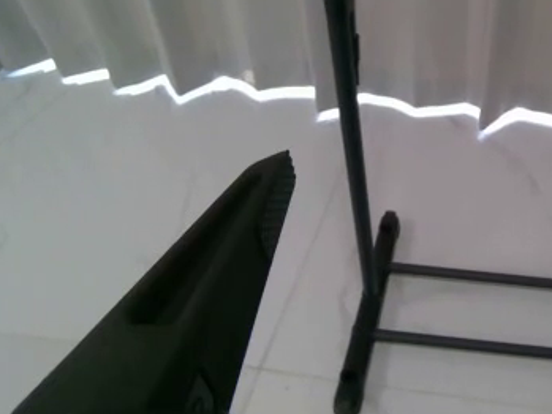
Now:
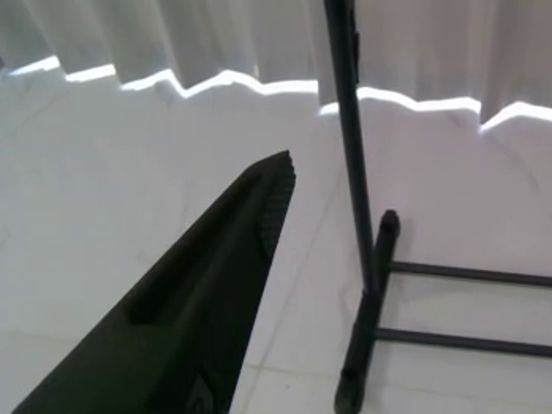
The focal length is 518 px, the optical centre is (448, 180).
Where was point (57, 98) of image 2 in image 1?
[55, 101]
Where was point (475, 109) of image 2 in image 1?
[474, 115]
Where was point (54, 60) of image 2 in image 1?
[51, 63]
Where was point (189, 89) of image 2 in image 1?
[183, 95]
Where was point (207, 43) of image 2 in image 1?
[203, 48]
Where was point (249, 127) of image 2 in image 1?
[248, 129]
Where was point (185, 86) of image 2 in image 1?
[180, 92]
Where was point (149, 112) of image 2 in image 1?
[144, 118]
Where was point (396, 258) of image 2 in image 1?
[395, 259]
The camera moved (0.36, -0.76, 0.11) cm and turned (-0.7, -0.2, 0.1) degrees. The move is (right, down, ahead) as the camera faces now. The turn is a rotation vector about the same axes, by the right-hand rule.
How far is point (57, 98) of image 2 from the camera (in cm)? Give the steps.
In image 1: (55, 101)
Lens distortion: small
Corrected for the turn = (55, 101) rotated by (0.7, 0.2, -0.1) degrees = (57, 95)
Shift in y = 95 - 98 = -3 px, too small to triangulate
Depth ~ 136.4 cm
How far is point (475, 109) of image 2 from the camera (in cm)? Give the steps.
In image 1: (474, 115)
Lens distortion: small
Corrected for the turn = (474, 115) rotated by (0.7, 0.2, -0.1) degrees = (476, 109)
Shift in x = 476 - 475 = 1 px, too small to triangulate
Depth ~ 139.4 cm
